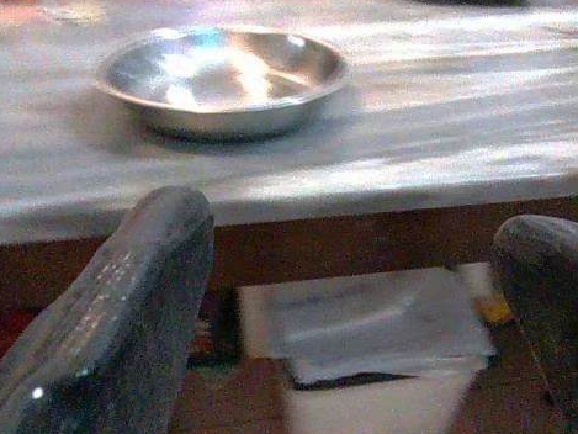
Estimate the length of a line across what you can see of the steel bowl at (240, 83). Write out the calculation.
Actual size ~ 14.7 cm
Endpoints: (100, 83), (344, 83)
Apparent size = 344 - 100 = 244 px
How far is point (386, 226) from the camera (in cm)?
28.6
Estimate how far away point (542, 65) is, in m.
0.447
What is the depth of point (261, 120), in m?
0.286
